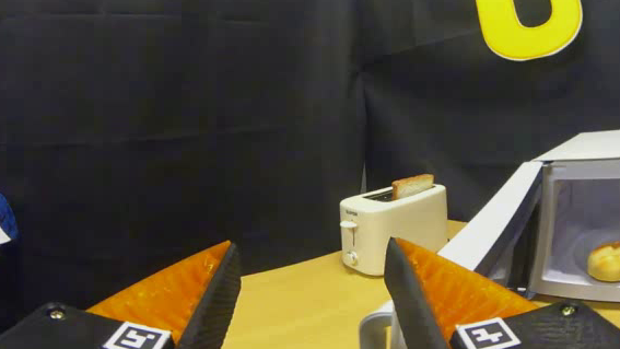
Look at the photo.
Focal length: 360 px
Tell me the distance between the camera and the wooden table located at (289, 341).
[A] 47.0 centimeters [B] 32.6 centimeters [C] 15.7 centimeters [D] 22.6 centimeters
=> [A]
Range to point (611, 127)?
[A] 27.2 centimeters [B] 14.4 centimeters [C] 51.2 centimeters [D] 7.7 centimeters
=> [C]
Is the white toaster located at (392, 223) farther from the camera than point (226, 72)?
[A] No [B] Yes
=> [A]
